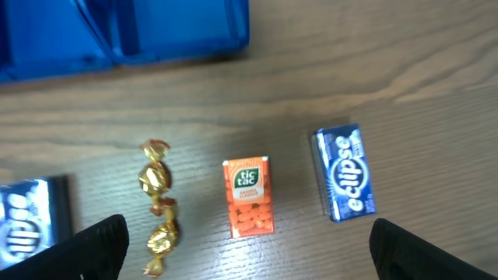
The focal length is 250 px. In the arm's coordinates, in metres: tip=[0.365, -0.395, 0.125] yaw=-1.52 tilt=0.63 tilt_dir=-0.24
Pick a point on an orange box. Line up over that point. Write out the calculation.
Orange box: at (249, 197)
Where the gripper would land: (222, 199)
Gap right in the image ≈ 0.020 m
Gap up in the image ≈ 0.004 m
Image right, in the arm's axes = (cos(yaw), sin(yaw)) = (cos(-1.52), sin(-1.52)) = (0.051, -0.999)
Image up, in the arm's axes = (-sin(yaw), cos(yaw)) = (0.999, 0.051)
Move = gap right × image right + gap up × image up = 0.020 × (0.051, -0.999) + 0.004 × (0.999, 0.051) = (0.005, -0.020) m
Target = tip + move = (0.365, -0.395) + (0.005, -0.020) = (0.370, -0.415) m
Length of the move = √(0.005² + (-0.020)²) = 0.021 m
Lined up to begin with (within 0.02 m)? 0.021 ≥ 0.02, so no
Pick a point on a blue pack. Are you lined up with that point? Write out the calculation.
Blue pack: at (344, 184)
Where the gripper would land: (222, 199)
Gap right in the image ≈ 0.100 m
Gap up in the image ≈ 0.016 m
Image right, in the arm's axes = (cos(yaw), sin(yaw)) = (cos(-1.52), sin(-1.52)) = (0.051, -0.999)
Image up, in the arm's axes = (-sin(yaw), cos(yaw)) = (0.999, 0.051)
Move = gap right × image right + gap up × image up = 0.100 × (0.051, -0.999) + 0.016 × (0.999, 0.051) = (0.021, -0.099) m
Target = tip + move = (0.365, -0.395) + (0.021, -0.099) = (0.386, -0.494) m
Length of the move = √(0.021² + (-0.099)²) = 0.101 m
Lined up (within 0.02 m)? 0.101 ≥ 0.02, so no
